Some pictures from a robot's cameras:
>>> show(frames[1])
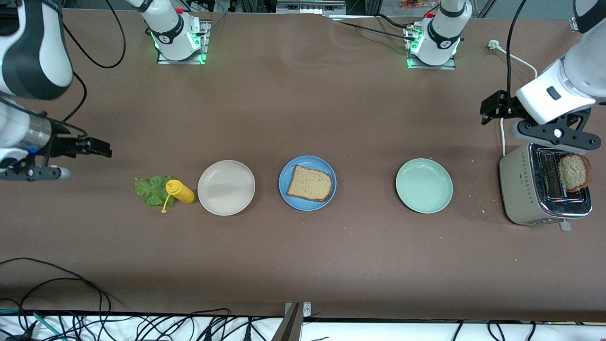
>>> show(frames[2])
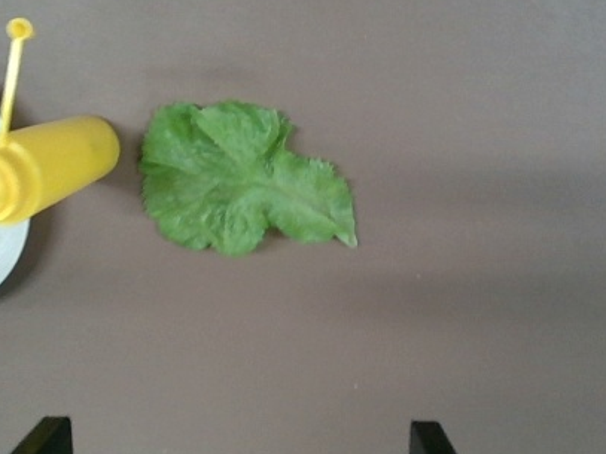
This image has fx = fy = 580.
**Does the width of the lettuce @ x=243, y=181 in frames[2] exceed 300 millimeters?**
No.

